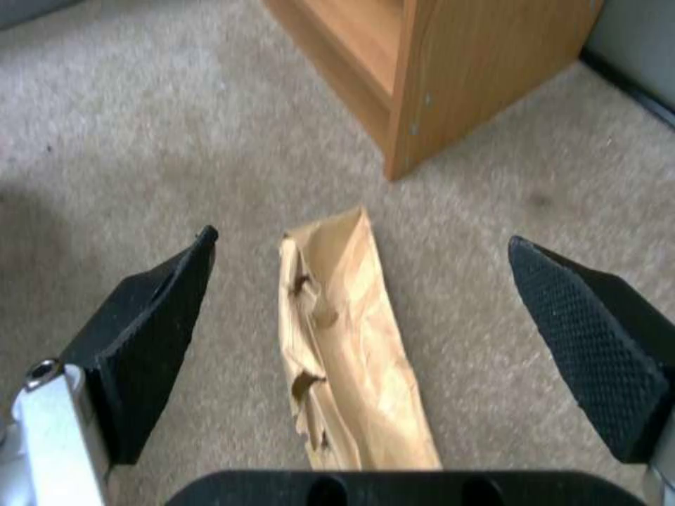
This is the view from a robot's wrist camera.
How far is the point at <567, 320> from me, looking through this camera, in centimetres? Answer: 9 centimetres
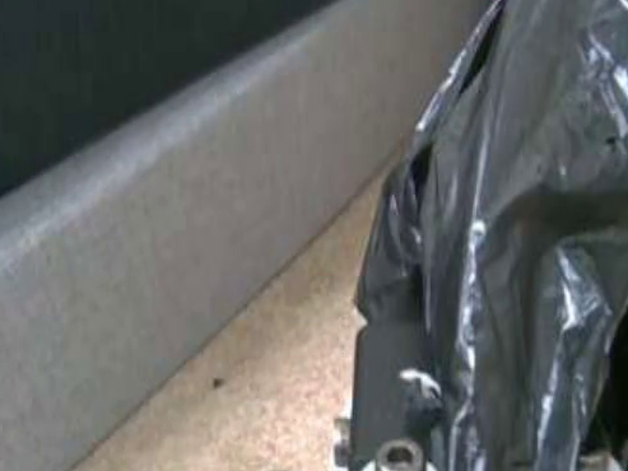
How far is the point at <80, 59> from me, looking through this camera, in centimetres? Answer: 40 centimetres
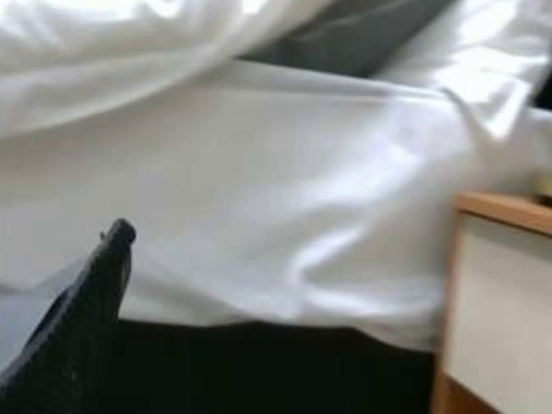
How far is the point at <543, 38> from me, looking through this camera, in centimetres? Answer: 65 centimetres
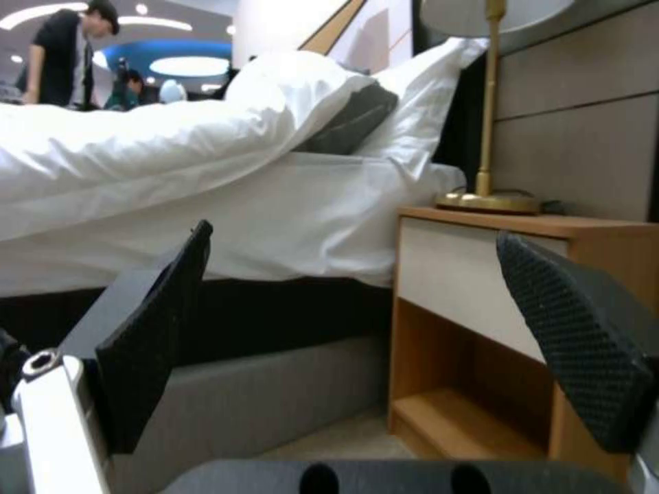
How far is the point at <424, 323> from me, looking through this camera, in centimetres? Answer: 79 centimetres
